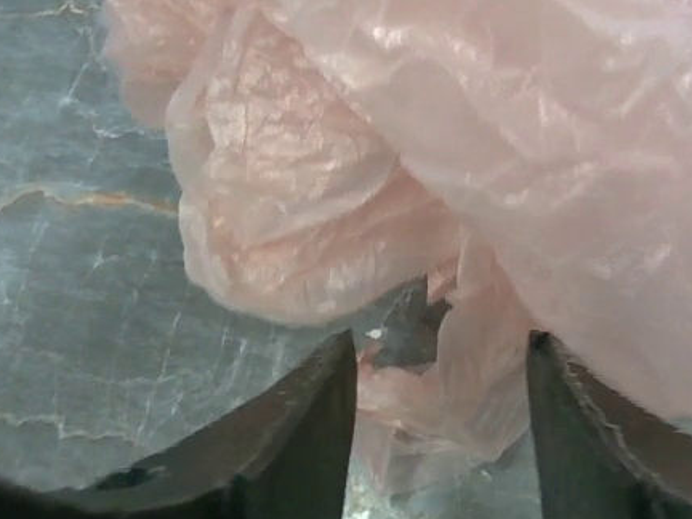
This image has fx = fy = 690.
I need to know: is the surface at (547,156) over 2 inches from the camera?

Yes

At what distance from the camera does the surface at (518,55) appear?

The z-distance from the camera to the surface at (518,55) is 3.8 inches.

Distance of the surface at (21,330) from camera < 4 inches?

No

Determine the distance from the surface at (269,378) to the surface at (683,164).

The straight-line distance between the surface at (269,378) and the surface at (683,164) is 6.6 inches.

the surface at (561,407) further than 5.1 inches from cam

No

